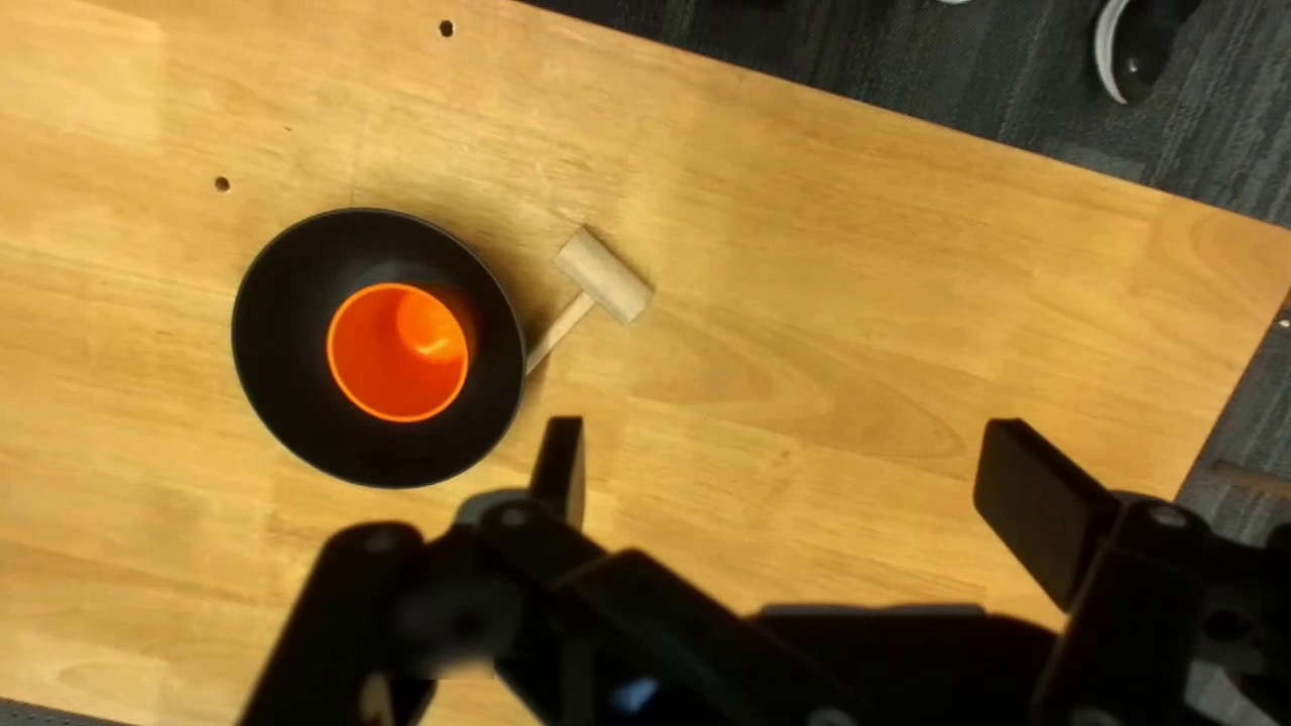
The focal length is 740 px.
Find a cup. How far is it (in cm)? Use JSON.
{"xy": [398, 354], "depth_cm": 48.4}
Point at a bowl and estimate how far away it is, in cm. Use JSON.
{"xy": [287, 382], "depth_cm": 48.2}
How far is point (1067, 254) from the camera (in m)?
0.470
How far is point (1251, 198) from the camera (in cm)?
117.6
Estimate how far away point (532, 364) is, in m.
0.492
